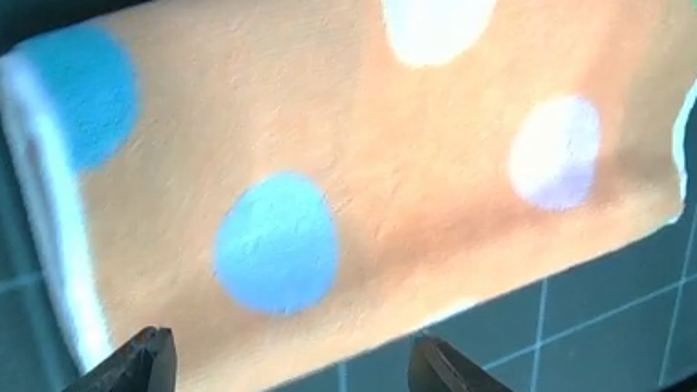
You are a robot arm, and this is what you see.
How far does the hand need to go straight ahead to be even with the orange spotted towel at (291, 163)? 3.0 in forward.
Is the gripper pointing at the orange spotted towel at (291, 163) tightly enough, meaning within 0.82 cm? nope
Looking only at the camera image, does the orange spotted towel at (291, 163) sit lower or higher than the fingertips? Higher.
